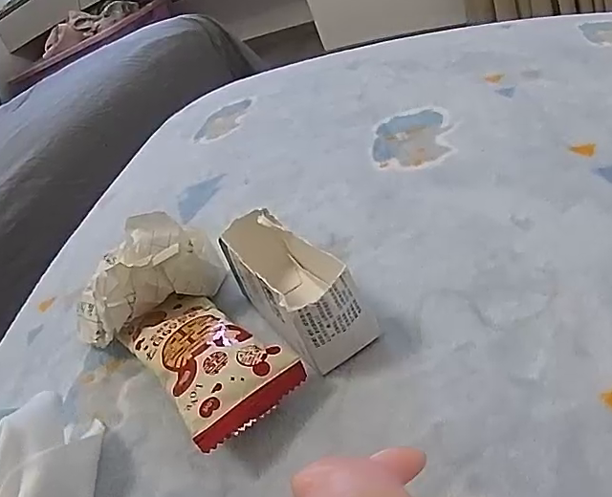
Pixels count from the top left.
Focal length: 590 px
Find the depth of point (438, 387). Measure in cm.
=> 20.1
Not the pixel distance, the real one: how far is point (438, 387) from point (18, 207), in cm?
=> 64.3
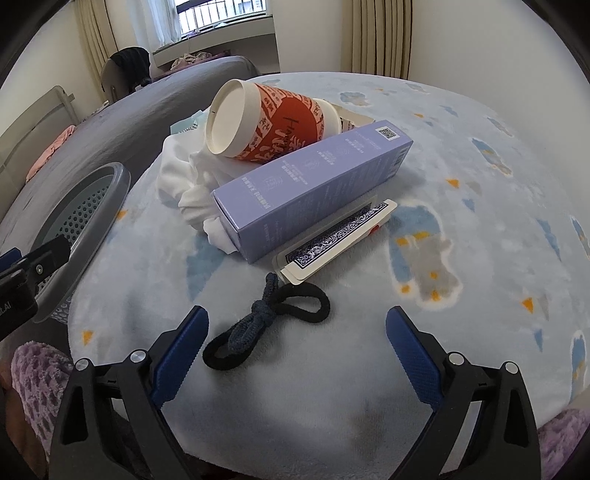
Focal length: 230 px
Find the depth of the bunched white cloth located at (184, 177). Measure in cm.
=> 14.7
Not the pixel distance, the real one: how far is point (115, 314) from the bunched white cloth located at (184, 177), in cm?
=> 11.8
